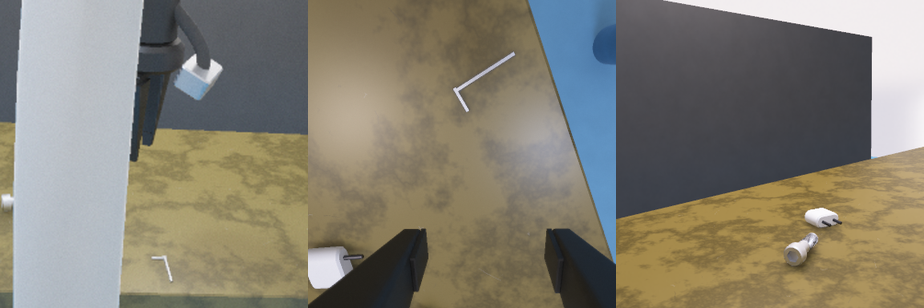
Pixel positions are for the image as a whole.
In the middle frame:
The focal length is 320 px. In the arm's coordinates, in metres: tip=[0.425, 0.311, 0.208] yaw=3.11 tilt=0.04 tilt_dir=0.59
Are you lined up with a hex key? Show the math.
Hex key: pixel (479, 76)
Spot straight below the gripper: (491, 133)
Gap right in the picture ≈ -0.008 m
Gap up in the picture ≈ 0.041 m
Picture right, in the arm's axes = (cos(yaw), sin(yaw)) = (cos(3.11), sin(3.11)) = (-1.000, 0.032)
Picture up, in the arm's axes = (-sin(yaw), cos(yaw)) = (-0.032, -1.000)
Move = gap right * picture right + gap up * picture up = -0.008 * (-1.000, 0.032) + 0.041 * (-0.032, -1.000) = (0.007, -0.041) m
New position = tip + move = (0.425, 0.311) + (0.007, -0.041) = (0.432, 0.270) m
Length of the move = sqrt(0.007^2 + (-0.041)^2) = 0.042 m
Lined up (within 0.02 m)? 0.042 >= 0.02, so no
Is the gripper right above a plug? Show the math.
Plug: pixel (327, 265)
Spot straight below the gripper: (491, 133)
Gap right in the picture ≈ -0.144 m
Gap up in the picture ≈ -0.111 m
Picture right, in the arm's axes = (cos(yaw), sin(yaw)) = (cos(3.11), sin(3.11)) = (-1.000, 0.032)
Picture up, in the arm's axes = (-sin(yaw), cos(yaw)) = (-0.032, -1.000)
Move = gap right * picture right + gap up * picture up = -0.144 * (-1.000, 0.032) + (-0.111) * (-0.032, -1.000) = (0.148, 0.106) m
New position = tip + move = (0.425, 0.311) + (0.148, 0.106) = (0.573, 0.417) m
Length of the move = sqrt(0.148^2 + 0.106^2) = 0.182 m
Lined up (within 0.02 m)? 0.182 >= 0.02, so no
